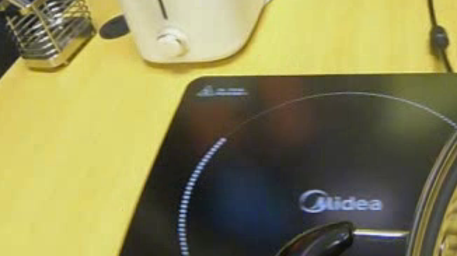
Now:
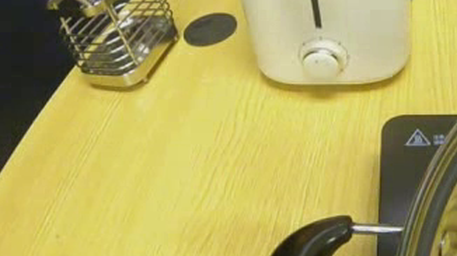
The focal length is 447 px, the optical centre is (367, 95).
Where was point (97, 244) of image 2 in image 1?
[16, 169]
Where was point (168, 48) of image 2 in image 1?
[86, 40]
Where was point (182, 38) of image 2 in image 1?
[98, 33]
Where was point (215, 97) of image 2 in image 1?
[112, 74]
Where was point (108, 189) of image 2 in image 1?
[30, 135]
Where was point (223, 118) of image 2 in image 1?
[110, 87]
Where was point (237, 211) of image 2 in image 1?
[103, 146]
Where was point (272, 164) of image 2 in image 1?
[132, 116]
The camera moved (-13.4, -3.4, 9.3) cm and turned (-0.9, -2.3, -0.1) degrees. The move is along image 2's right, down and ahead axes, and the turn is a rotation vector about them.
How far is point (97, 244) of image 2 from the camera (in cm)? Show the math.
Same point in image 1: (16, 169)
Lens distortion: too large to triangulate
Depth ≈ 22.5 cm
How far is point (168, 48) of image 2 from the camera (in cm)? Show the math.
Same point in image 1: (86, 40)
Lens distortion: too large to triangulate
Depth ≈ 37.2 cm
